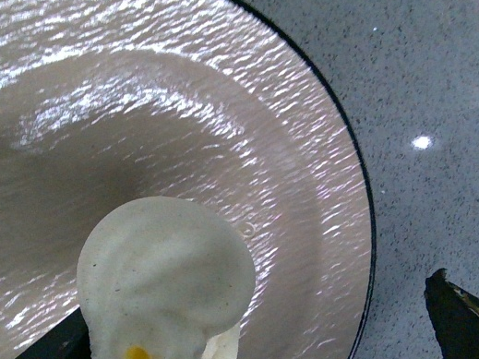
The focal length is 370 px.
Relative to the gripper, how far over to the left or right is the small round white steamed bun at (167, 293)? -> 24mm left.
